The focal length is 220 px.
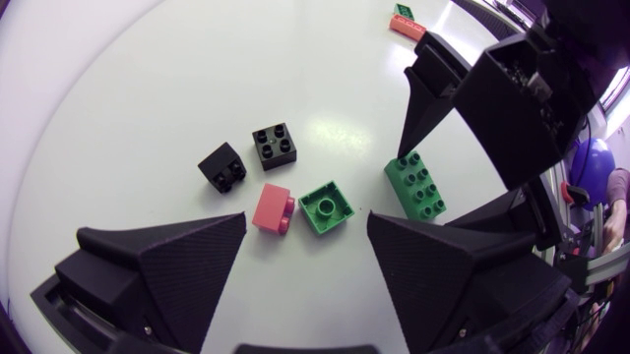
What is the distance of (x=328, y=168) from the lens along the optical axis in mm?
201

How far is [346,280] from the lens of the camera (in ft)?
0.519

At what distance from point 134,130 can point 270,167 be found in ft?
0.599

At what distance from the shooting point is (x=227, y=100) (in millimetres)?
232

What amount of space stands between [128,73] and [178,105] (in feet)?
0.535

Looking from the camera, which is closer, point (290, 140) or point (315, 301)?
point (315, 301)

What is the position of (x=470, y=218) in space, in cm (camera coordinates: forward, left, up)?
(12.3, -11.7, -4.2)

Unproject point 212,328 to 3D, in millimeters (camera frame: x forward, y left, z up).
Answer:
(133, 76, -139)

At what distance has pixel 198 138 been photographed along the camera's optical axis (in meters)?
0.210

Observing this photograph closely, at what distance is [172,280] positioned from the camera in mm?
52

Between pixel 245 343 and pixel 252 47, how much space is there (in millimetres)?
337

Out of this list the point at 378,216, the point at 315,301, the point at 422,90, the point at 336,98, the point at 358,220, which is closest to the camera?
the point at 378,216

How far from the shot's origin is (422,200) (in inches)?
6.67

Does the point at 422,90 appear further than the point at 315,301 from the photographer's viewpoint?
No

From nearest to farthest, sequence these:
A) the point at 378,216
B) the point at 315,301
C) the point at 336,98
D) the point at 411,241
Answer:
the point at 411,241
the point at 378,216
the point at 315,301
the point at 336,98

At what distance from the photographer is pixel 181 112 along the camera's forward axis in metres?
0.224

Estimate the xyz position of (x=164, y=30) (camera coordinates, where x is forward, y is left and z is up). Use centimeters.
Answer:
(31.2, 26.6, 24.6)

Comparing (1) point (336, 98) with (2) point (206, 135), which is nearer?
(2) point (206, 135)

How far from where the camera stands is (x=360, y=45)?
0.288m

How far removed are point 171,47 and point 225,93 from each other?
173mm

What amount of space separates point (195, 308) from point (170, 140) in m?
0.195

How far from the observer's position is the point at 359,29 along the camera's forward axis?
311 mm

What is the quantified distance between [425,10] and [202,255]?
2.011 feet
